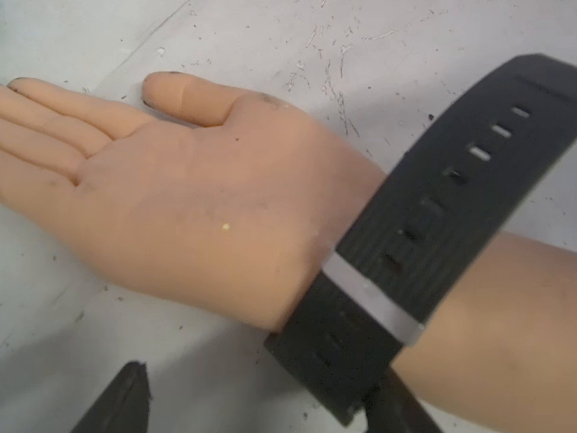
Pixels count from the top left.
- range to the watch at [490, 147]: 3 inches.
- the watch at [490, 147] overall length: 3 inches.
